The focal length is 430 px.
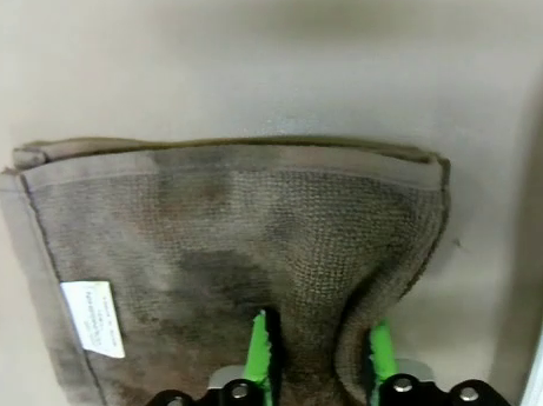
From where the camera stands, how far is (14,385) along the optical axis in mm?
201

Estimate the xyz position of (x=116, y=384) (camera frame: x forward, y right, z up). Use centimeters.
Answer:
(15.9, -6.5, -7.4)

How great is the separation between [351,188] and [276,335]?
0.054 m

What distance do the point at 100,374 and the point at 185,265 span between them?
0.230 feet

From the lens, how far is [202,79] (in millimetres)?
140

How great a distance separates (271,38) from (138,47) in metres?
0.047

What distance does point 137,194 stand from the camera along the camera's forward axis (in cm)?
14.2

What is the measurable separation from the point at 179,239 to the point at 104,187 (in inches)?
1.42

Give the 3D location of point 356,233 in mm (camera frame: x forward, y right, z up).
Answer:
(125, 25, -9)

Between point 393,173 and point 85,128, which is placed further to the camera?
point 85,128

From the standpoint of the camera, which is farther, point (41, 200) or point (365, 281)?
point (41, 200)

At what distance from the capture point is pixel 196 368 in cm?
15.0

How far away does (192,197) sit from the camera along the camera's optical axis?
0.136 m

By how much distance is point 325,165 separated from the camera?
12.4cm

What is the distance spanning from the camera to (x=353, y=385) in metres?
0.138

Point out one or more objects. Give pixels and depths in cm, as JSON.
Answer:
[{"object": "brown towel", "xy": [224, 240], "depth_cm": 13.3}]

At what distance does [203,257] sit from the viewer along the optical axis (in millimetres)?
136
